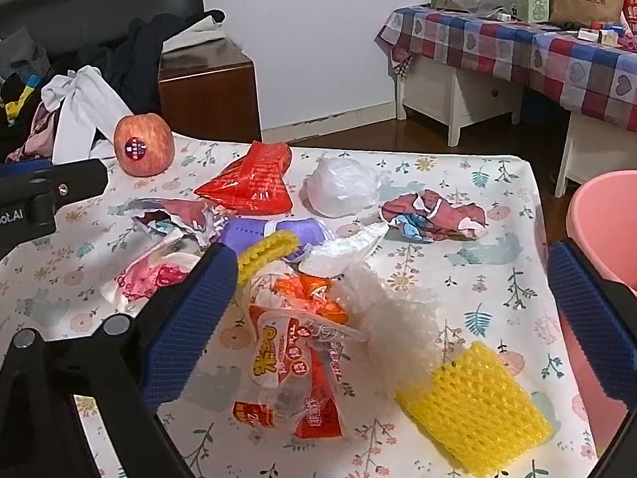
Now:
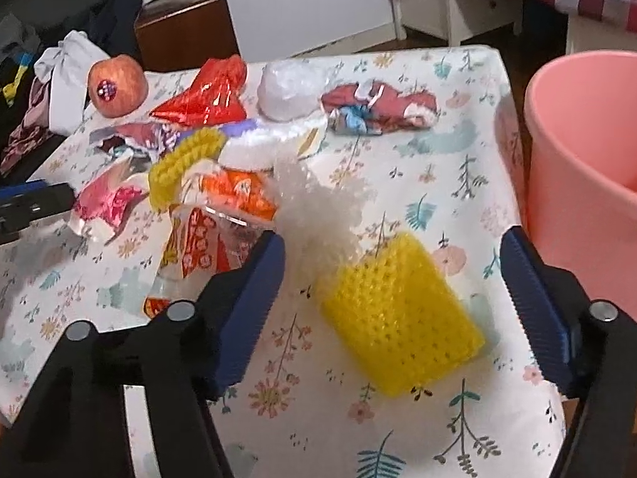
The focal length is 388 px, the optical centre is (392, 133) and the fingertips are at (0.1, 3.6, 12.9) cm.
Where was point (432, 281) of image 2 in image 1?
[502, 383]
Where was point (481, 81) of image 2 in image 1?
[519, 194]
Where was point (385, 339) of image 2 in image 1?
[466, 432]
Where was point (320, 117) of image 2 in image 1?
[380, 223]
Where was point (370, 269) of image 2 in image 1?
[448, 374]
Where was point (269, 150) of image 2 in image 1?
[347, 259]
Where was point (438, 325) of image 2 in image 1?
[509, 419]
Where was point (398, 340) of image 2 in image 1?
[477, 432]
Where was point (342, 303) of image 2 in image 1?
[426, 404]
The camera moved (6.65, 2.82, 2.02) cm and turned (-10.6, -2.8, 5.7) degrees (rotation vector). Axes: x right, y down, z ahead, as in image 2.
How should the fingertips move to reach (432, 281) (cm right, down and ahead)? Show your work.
Match in image 1: (502, 383)
Lens distortion: too large to triangulate
Depth: about 17.8 cm
Right of the camera: about 1.9 cm
Down from the camera: about 7.2 cm
Offset = (right, down, depth) - fingertips = (1.9, 7.2, 17.8) - (0.1, 3.6, 12.9) = (1.8, 3.6, 4.9) cm
If I closed now, would that point be between the fingertips? no
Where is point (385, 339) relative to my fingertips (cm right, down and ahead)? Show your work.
Match in image 1: (466, 432)
Lens distortion: too large to triangulate
Depth: about 15.4 cm
Right of the camera: about -0.3 cm
Down from the camera: about 9.1 cm
Offset = (right, down, depth) - fingertips = (-0.3, 9.1, 15.4) - (0.1, 3.6, 12.9) = (-0.4, 5.5, 2.5) cm
If I closed now, would that point be between the fingertips? no
